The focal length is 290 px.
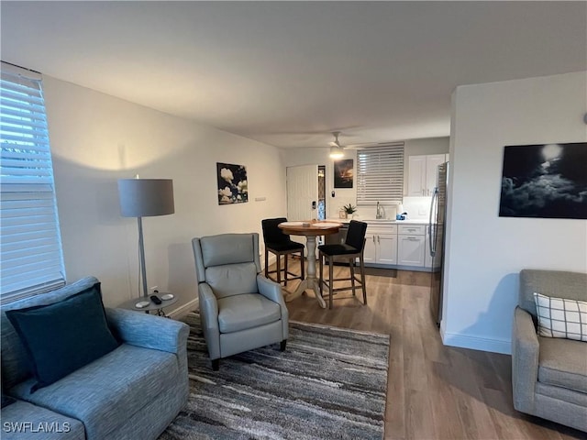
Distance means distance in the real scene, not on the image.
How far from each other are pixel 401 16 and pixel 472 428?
2.42 metres

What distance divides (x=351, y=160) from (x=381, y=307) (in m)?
3.14

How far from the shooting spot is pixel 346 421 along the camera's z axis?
1.86 meters

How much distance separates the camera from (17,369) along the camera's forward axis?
1.58 metres

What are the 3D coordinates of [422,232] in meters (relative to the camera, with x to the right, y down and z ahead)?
(2.19, 0.21, 4.86)

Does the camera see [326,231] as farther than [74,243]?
Yes

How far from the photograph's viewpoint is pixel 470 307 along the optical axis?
2.63 meters

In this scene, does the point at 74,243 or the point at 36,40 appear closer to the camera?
the point at 36,40

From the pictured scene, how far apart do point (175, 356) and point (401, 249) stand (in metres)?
4.15

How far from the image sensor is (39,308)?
164 centimetres

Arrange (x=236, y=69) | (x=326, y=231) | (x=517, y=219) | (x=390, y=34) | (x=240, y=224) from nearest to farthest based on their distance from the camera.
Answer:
(x=390, y=34) → (x=236, y=69) → (x=517, y=219) → (x=326, y=231) → (x=240, y=224)

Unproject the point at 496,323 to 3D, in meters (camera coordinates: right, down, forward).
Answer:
(1.83, 0.93, 2.57)

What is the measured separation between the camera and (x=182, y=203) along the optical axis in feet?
11.1

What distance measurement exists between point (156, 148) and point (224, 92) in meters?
1.09

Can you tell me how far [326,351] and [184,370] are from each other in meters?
1.28

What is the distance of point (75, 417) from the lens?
1334 mm

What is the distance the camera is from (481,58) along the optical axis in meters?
1.87

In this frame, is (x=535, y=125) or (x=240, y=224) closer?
(x=535, y=125)

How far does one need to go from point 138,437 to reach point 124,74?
7.67 feet

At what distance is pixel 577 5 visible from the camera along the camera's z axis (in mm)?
1317

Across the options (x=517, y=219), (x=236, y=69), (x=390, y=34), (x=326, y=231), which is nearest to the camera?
(x=390, y=34)

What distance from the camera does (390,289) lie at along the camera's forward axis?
420 cm

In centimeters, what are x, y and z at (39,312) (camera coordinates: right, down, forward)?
(-142, 52, 160)
